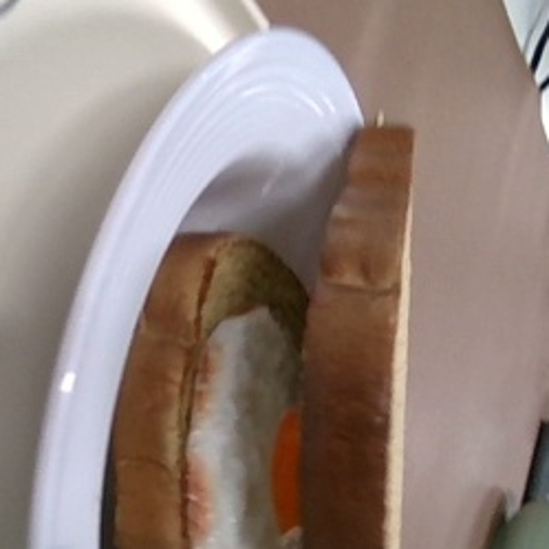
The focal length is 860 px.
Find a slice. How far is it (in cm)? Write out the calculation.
Position in the image: (356, 334)
Edges: (305, 396), (404, 399)
Span in pixels = sqrt((404 - 305)^2 + (399 - 396)^2) = 99 px
Actual span ≈ 2.3 cm
Distance = focal length * actual span / span in pixels = 860 * 2.3 / 99 = 20.0 cm
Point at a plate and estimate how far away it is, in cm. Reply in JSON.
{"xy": [243, 153], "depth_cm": 21.4}
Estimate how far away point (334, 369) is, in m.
0.190
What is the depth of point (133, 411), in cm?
18.7
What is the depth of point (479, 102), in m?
0.524
